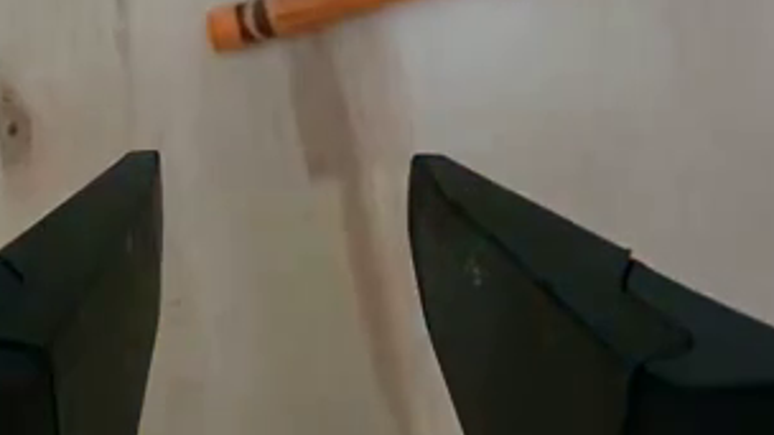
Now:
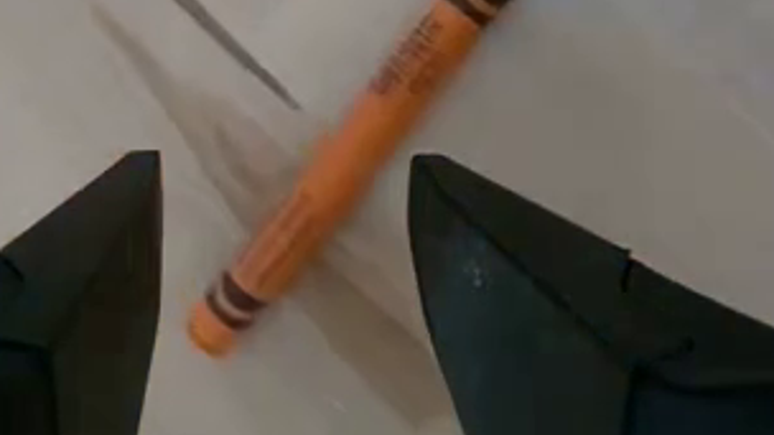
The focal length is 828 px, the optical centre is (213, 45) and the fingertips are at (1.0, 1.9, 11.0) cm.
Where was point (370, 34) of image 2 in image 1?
out of view
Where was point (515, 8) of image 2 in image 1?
out of view
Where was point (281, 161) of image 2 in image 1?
out of view
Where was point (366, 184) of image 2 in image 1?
[398, 0]
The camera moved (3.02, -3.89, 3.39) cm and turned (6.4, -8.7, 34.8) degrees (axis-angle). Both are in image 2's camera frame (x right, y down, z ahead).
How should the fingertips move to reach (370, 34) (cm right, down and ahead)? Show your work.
Same point in image 1: out of view, so can't triangulate
Estimated depth ≈ 13.0 cm
Right of the camera = (x - centre x) × depth / focal length = (370 - 213) × 13.0 / 828 = 2.5 cm
Down from the camera = (y - centre y) × depth / focal length = (34 - 45) × 13.0 / 828 = -0.2 cm
From the fingertips = (right, down, depth) - fingertips = (2.5, -0.2, 13.0) - (1.0, 1.9, 11.0) = (1.5, -2.1, 2.0) cm
Between the fingers? no
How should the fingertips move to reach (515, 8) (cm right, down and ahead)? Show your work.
Same point in image 1: out of view, so can't triangulate
Estimated depth ≈ 12.3 cm
Right of the camera = (x - centre x) × depth / focal length = (515 - 213) × 12.3 / 828 = 4.5 cm
Down from the camera = (y - centre y) × depth / focal length = (8 - 45) × 12.3 / 828 = -0.5 cm
From the fingertips = (right, down, depth) - fingertips = (4.5, -0.5, 12.3) - (1.0, 1.9, 11.0) = (3.5, -2.4, 1.3) cm
Between the fingers? no
